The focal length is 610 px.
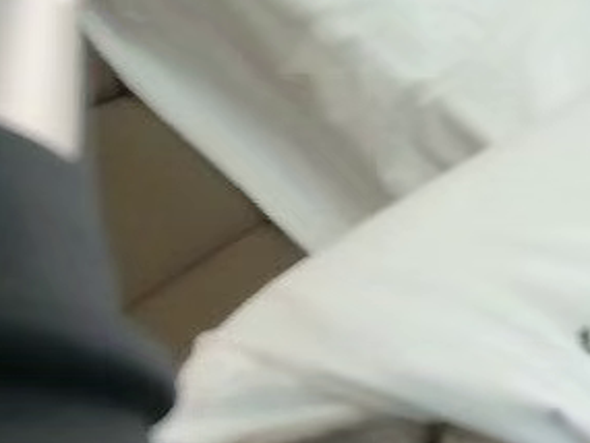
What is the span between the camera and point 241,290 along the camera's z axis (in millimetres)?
466

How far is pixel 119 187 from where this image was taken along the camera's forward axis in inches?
20.38

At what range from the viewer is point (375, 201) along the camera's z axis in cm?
43.0

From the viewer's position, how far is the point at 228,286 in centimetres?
46.8
